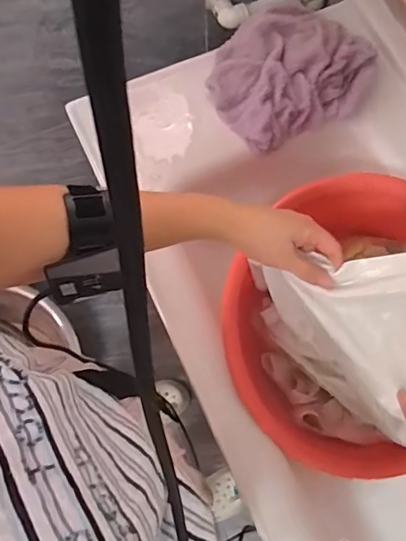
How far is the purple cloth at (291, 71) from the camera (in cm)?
73.6
